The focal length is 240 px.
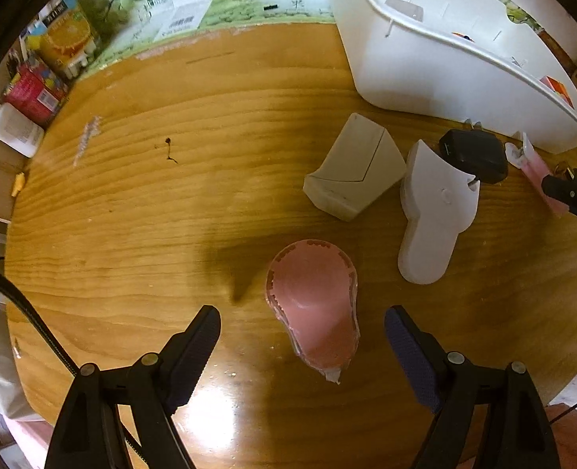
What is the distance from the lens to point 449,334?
127 millimetres

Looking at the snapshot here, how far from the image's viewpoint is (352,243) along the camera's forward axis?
138mm

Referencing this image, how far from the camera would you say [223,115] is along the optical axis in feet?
0.514

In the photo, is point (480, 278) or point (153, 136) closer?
point (480, 278)

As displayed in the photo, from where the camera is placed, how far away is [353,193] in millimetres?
118

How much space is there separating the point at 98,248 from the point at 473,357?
0.288 m

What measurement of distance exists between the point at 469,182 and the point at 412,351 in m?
0.118

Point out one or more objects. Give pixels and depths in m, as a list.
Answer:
- flat pink teardrop-shaped case [313, 315]: 0.116 m

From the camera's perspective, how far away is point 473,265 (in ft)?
0.440

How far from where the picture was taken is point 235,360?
0.128 meters

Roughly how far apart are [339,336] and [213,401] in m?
0.092

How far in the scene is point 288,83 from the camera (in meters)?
0.160

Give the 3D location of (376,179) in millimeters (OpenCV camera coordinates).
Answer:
(46, -29, 121)

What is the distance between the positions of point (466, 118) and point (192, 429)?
0.313m

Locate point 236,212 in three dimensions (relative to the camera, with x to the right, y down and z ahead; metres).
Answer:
(-0.031, -0.013, 0.143)

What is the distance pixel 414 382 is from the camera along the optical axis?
6.9cm

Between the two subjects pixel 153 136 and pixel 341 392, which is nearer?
pixel 341 392
